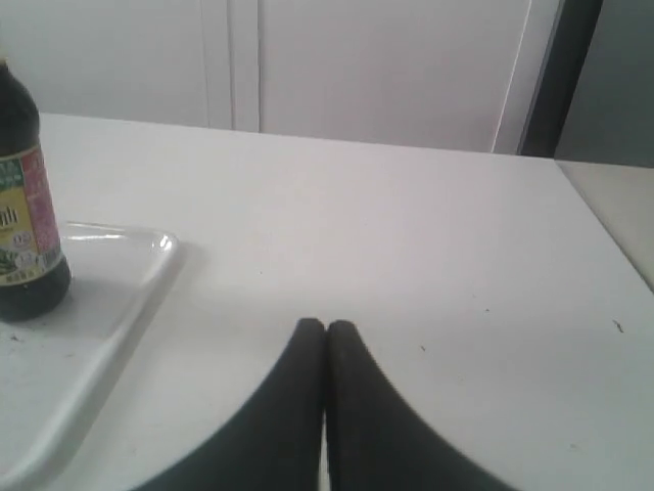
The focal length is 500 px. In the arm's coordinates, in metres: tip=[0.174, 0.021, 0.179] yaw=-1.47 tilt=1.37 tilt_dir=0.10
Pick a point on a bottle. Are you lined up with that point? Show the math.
Bottle: at (35, 273)
Spot straight below the gripper: below the image
Offset right in the image ≈ -0.199 m
Offset up in the image ≈ 0.197 m
Image right, in the arm's axes = (cos(yaw), sin(yaw)) = (cos(-1.47), sin(-1.47)) = (0.101, -0.995)
Image up, in the arm's axes = (-sin(yaw), cos(yaw)) = (0.995, 0.101)
Move = offset right * image right + offset up * image up = -0.199 * (0.101, -0.995) + 0.197 * (0.995, 0.101) = (0.176, 0.218) m
New position = tip + move = (0.174, 0.021) + (0.176, 0.218) = (0.350, 0.239) m
Distance to move = sqrt(0.176^2 + 0.218^2) = 0.280 m
Lined up (within 0.02 m)? 0.280 >= 0.02, so no
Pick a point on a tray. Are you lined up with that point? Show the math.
Tray: at (62, 358)
Spot straight below the gripper: below the image
Offset right in the image ≈ -0.174 m
Offset up in the image ≈ 0.159 m
Image right, in the arm's axes = (cos(yaw), sin(yaw)) = (cos(-1.47), sin(-1.47)) = (0.101, -0.995)
Image up, in the arm's axes = (-sin(yaw), cos(yaw)) = (0.995, 0.101)
Move = offset right * image right + offset up * image up = -0.174 * (0.101, -0.995) + 0.159 * (0.995, 0.101) = (0.141, 0.189) m
New position = tip + move = (0.174, 0.021) + (0.141, 0.189) = (0.315, 0.210) m
Distance to move = sqrt(0.141^2 + 0.189^2) = 0.236 m
Lined up (within 0.02 m)? 0.236 >= 0.02, so no
